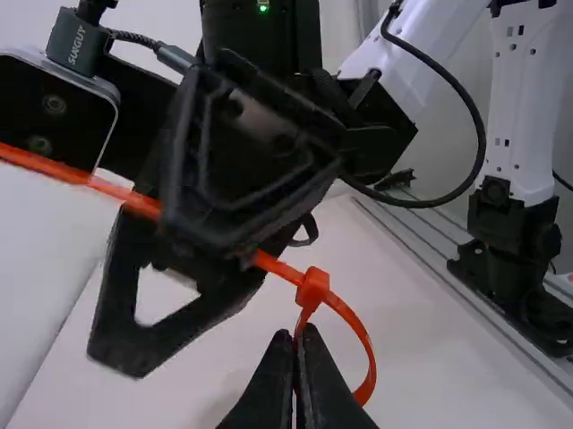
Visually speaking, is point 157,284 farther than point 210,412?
Yes

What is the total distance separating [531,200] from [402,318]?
243mm

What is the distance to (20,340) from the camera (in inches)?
22.47

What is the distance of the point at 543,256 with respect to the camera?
388 mm

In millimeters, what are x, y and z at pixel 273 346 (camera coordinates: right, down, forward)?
(-5, 29, 79)

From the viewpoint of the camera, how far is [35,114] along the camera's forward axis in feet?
0.43

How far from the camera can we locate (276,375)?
0.217 feet

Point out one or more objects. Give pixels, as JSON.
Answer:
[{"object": "strap", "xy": [108, 188]}]

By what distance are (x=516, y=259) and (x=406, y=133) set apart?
0.26m

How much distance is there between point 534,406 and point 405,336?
15.9 cm

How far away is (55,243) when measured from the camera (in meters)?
0.75

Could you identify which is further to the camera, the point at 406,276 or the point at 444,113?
the point at 444,113

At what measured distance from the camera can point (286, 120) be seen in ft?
0.43

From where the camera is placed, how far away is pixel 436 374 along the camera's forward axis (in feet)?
1.39

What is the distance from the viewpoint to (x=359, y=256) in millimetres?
686

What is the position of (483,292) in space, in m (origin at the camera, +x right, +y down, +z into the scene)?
(0.259, 0.102, 0.474)

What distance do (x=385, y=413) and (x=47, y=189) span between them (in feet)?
2.69

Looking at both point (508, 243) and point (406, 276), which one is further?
point (406, 276)
